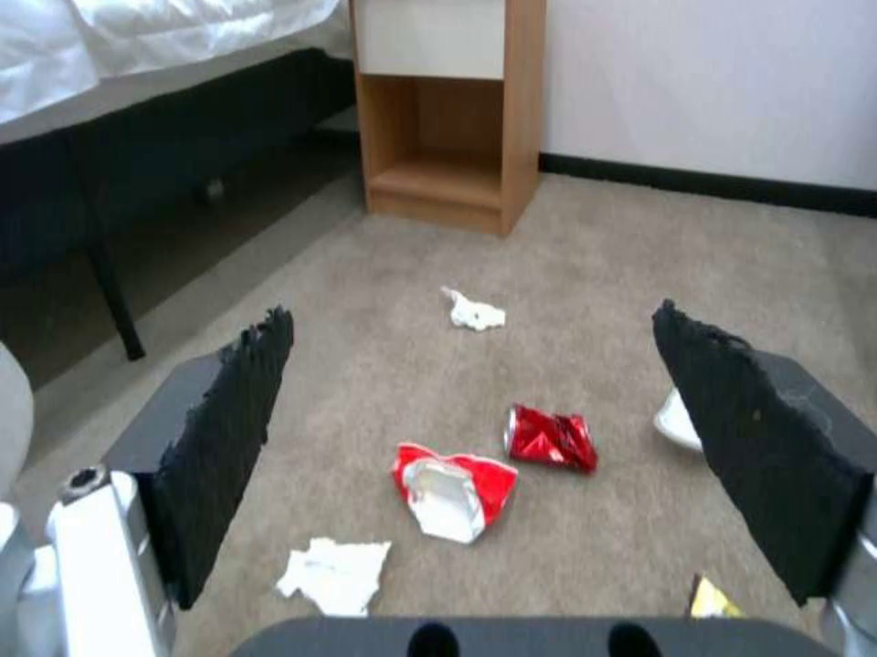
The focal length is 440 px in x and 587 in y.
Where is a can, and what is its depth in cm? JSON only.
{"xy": [552, 439], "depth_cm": 58.1}
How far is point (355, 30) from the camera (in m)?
1.03
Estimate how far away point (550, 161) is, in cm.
133.6
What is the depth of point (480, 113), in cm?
128.0
